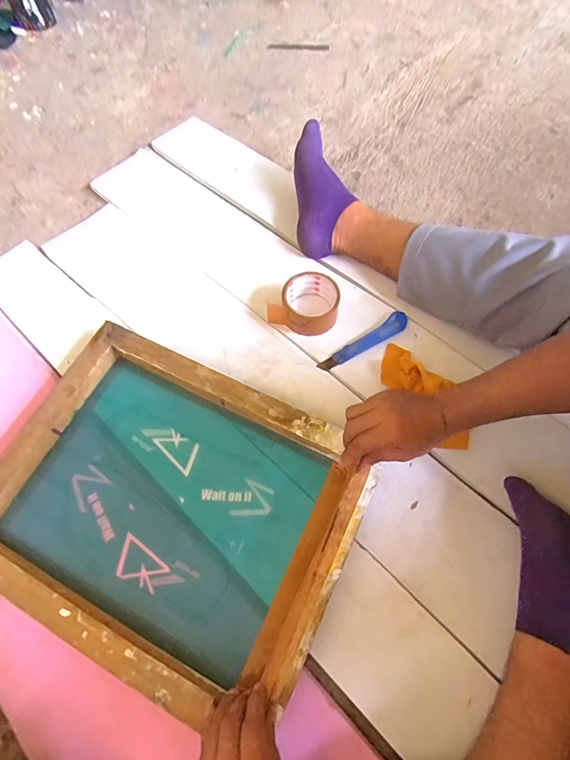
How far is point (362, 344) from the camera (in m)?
0.66
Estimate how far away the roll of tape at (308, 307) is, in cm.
67.5
